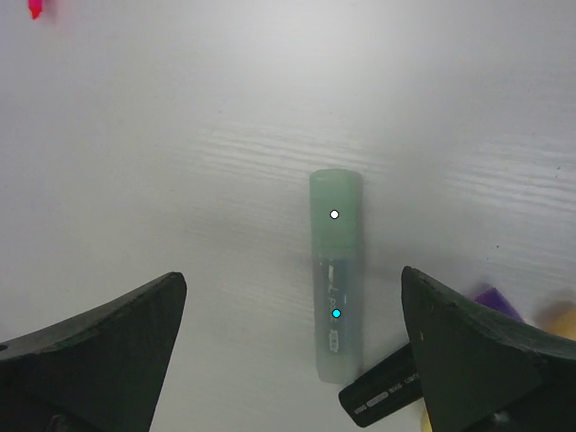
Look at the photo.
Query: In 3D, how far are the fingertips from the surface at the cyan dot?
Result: The surface at the cyan dot is 2.5 inches away.
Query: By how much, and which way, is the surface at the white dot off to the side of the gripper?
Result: It comes to 0.8 inches to the right.
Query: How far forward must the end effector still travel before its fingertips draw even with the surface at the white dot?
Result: It's 2.0 inches.
